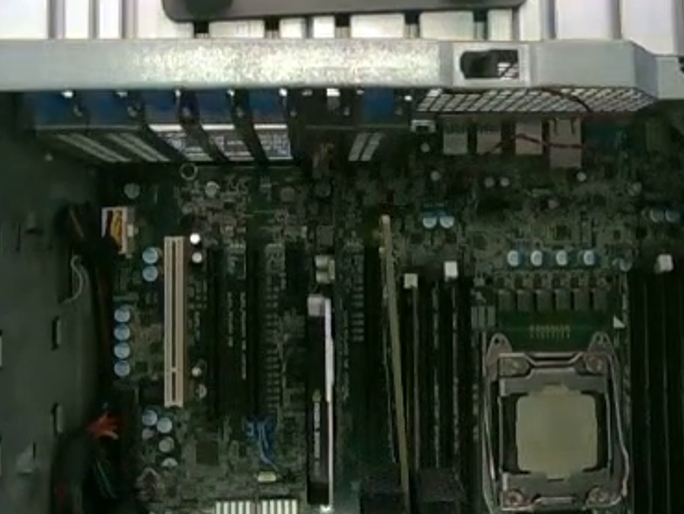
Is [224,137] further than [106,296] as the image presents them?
No

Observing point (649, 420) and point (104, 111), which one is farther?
point (649, 420)

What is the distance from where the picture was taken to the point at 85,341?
367 mm

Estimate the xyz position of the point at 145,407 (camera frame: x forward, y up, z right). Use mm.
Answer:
(383, -77, -101)

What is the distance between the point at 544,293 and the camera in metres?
0.389

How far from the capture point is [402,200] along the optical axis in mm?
392

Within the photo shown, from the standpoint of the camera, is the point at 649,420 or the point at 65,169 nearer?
the point at 65,169

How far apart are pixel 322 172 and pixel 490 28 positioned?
0.131 m

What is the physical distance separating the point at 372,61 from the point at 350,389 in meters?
0.202

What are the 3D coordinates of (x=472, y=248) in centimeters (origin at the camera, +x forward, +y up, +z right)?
(39.3, 0.5, 7.0)

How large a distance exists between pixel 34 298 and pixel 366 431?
0.181m

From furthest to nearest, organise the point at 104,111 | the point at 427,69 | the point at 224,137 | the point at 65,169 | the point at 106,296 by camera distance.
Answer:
the point at 106,296, the point at 65,169, the point at 224,137, the point at 104,111, the point at 427,69

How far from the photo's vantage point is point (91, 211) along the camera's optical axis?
36.5cm

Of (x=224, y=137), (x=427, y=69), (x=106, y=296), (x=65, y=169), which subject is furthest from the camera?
(x=106, y=296)

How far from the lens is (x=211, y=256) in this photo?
0.382 m

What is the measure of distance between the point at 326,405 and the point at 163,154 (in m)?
0.141

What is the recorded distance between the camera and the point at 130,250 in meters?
0.379

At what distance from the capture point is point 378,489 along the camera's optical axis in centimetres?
15.6

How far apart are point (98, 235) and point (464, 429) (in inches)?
8.25

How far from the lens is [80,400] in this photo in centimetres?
35.6

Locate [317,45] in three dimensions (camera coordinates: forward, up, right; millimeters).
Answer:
(240, 70, -8)

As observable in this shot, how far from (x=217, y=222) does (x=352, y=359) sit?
10.1cm

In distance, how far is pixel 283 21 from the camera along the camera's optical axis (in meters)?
0.409
